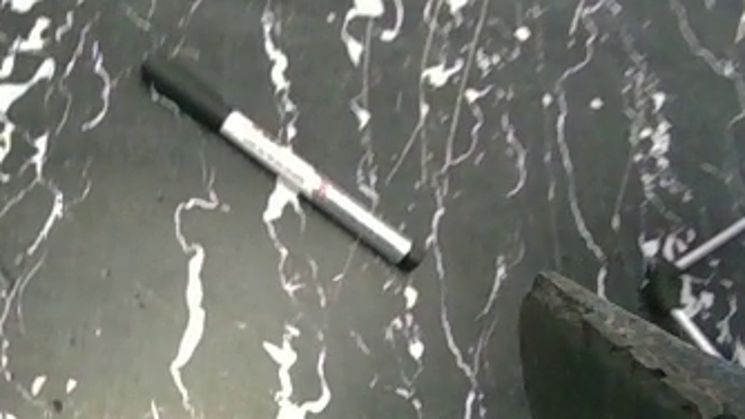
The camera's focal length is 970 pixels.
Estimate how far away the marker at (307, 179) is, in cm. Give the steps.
True size ≈ 14.2 cm
Edge pixels: (145, 60), (421, 262)
Size in pixels = √((421 - 145)² + (262 - 60)²) = 342 px
Distance = focal length × true size / size in pixels = 970 × 14.2 / 342 = 40.3 cm
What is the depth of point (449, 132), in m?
0.436
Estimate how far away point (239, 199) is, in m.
0.398
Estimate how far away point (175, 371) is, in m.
0.363
